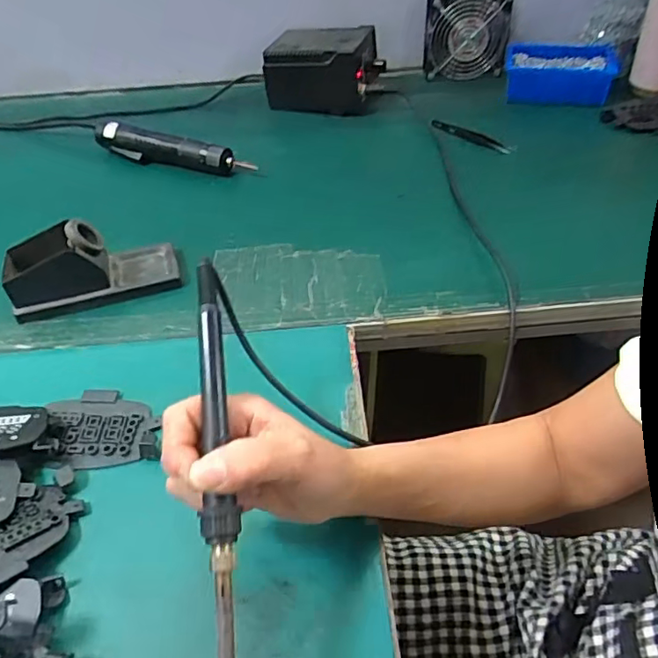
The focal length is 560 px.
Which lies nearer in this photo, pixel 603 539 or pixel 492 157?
pixel 603 539

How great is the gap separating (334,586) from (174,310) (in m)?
0.299

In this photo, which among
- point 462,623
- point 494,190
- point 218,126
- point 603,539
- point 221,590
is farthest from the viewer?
point 218,126

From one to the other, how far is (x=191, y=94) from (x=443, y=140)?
420mm

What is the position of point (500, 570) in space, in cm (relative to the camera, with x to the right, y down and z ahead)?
(14.9, 21.1, 49.0)

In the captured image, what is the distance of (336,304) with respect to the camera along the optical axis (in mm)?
527

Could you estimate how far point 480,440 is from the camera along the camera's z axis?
0.389m

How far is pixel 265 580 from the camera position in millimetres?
346

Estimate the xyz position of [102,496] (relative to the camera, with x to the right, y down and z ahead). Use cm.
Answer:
(-15.8, 11.7, 39.2)

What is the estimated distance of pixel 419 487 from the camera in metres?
0.344

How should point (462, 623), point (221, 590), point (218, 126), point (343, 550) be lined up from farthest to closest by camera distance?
1. point (218, 126)
2. point (462, 623)
3. point (343, 550)
4. point (221, 590)

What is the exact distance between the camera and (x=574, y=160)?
69.8 cm

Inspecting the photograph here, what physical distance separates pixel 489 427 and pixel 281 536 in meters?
0.166

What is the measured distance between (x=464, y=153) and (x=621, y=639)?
549mm

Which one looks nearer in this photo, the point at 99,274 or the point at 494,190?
the point at 99,274

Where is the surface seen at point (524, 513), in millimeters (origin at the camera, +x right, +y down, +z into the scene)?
(136, 128, 390)

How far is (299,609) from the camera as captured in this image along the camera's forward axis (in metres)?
0.331

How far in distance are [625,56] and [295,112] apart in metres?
0.486

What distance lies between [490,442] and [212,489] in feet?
0.679

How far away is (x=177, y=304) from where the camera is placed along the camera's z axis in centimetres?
54.0

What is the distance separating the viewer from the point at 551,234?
639 mm

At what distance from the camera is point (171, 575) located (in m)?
0.352

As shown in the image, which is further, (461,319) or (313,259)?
(313,259)
